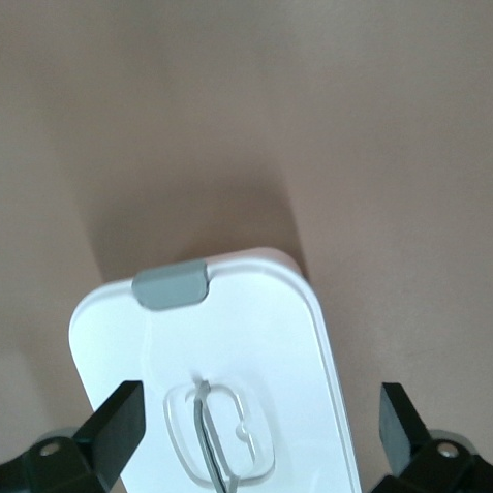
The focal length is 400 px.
**Estimate the gripper-frame move that brings the fingertips to the handle @ column 206, row 438. No need to be exact.**
Left: 66 millimetres, down: 130 millimetres and forward: 198 millimetres

**Are the gripper and the lid @ column 264, row 341 aligned to within 50 millimetres?**
Yes

**Please estimate how far the lid @ column 264, row 341 lies ahead of the gripper tips along its pointing axis. No need to be exact.**
~182 millimetres

